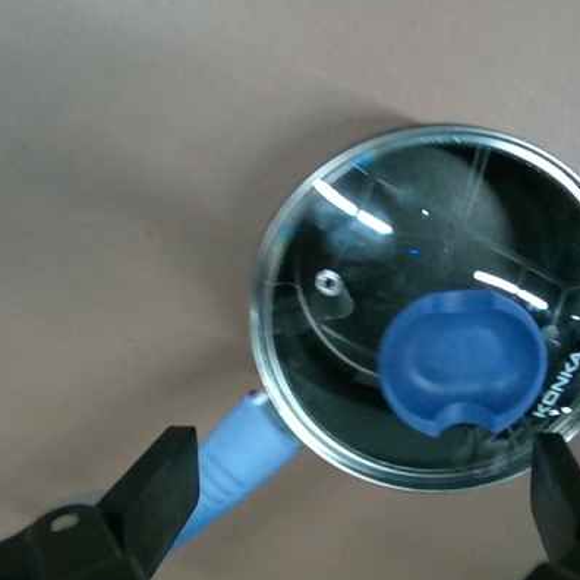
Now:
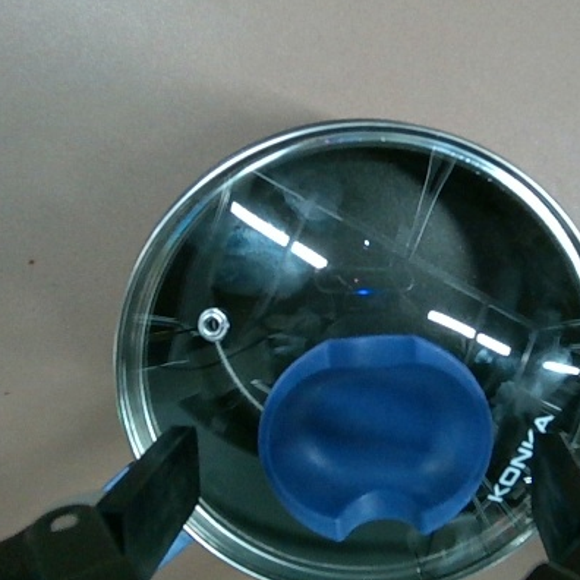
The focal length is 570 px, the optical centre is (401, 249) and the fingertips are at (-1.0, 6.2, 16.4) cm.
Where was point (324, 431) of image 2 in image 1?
[423, 359]
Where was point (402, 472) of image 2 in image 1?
[478, 389]
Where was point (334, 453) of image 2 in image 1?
[430, 375]
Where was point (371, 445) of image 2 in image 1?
[456, 369]
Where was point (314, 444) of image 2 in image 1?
[416, 368]
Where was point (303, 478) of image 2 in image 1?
[408, 392]
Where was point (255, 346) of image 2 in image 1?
[361, 299]
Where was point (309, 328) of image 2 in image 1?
[399, 285]
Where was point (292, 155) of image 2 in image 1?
[386, 153]
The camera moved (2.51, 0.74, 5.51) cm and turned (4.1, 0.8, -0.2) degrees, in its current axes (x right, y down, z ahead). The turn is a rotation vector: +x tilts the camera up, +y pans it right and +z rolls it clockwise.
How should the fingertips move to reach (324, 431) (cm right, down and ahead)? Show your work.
Same point in image 1: (423, 359)
Lens distortion: small
Without the rotation = (423, 359) rotated by (-4.1, -0.8, 0.2) degrees = (415, 402)
Disparity in x = 415 - 324 = 91 px
Pixels from centre = 415 - 401 = 14 px
Depth = (focal length · move right - pixels from centre · move ahead) / disparity = (570 · 2.51 - 14 · 5.51) / 91 = (1430.7 - 77.14) / 91 = 1353.56 / 91 = 14.9 cm
Right of the camera = (x - centre x) · depth / focal length = (324 - 401) · 14.9 / 570 = -2.0 cm
Down from the camera = (y - centre y) · depth / focal length = (431 - 249) · 14.9 / 570 = 4.8 cm
Offset = (right, down, depth) - fingertips = (-2.0, 4.8, 14.9) - (-1.0, 6.2, 16.4) = (-1.0, -1.4, -1.5) cm
Between the fingers? maybe
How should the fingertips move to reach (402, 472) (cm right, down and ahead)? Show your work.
Same point in image 1: (478, 389)
Lens distortion: small
Without the rotation = (478, 389) rotated by (-4.1, -0.8, 0.2) degrees = (471, 433)
Disparity in x = 471 - 402 = 69 px
Pixels from centre = 471 - 401 = 70 px
Depth = (focal length · move right - pixels from centre · move ahead) / disparity = (570 · 2.51 - 70 · 5.51) / 69 = (1430.7 - 385.7) / 69 = 1045 / 69 = 15.1 cm
Right of the camera = (x - centre x) · depth / focal length = (402 - 401) · 15.1 / 570 = 0.0 cm
Down from the camera = (y - centre y) · depth / focal length = (472 - 249) · 15.1 / 570 = 5.9 cm
Offset = (right, down, depth) - fingertips = (0.0, 5.9, 15.1) - (-1.0, 6.2, 16.4) = (1.0, -0.3, -1.3) cm
Between the fingers? yes
